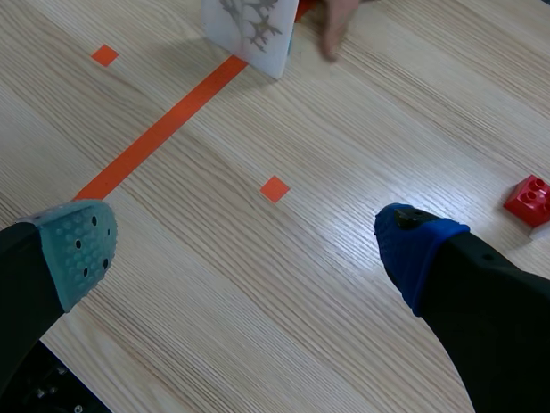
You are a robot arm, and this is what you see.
how much farther is the spot at (173,150) compared to the spot at (188,372)
(Unit: centimetres) Use a full sentence. Answer: How much farther the spot at (173,150) is than the spot at (188,372) from the camera: 5.6 cm.
Which object lies further away from the lens, the spot at (393,389) or the spot at (208,156)? Use a full sentence. Answer: Checking the spot at (393,389) against the spot at (208,156), the farther from the camera turns out to be the spot at (208,156).
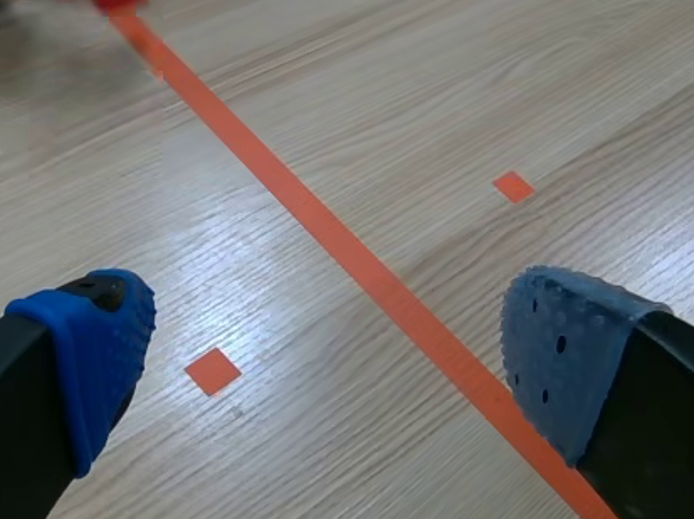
how much farther is the spot at (247,111) compared to the spot at (639,435)
(Unit: centimetres) Use a full sentence. Answer: How much farther the spot at (247,111) is than the spot at (639,435) from the camera: 31.8 cm.
